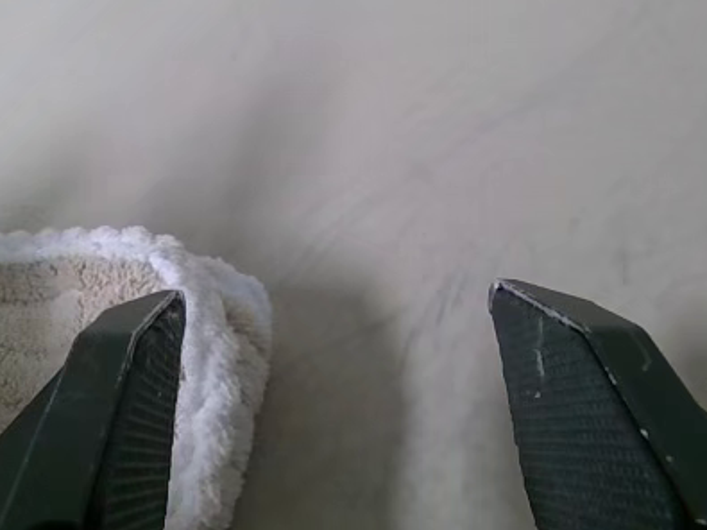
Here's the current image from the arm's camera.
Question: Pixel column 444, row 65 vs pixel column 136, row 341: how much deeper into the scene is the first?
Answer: ~0.116 m.

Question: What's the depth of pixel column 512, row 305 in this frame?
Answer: ~0.109 m.

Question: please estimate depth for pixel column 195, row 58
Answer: ~0.256 m.

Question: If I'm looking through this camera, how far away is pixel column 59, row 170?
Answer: ~0.248 m.

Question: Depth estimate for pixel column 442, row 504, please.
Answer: ~0.114 m.

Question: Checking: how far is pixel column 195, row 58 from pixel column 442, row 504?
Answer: ~0.196 m.

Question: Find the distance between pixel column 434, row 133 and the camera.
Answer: ~0.176 m.

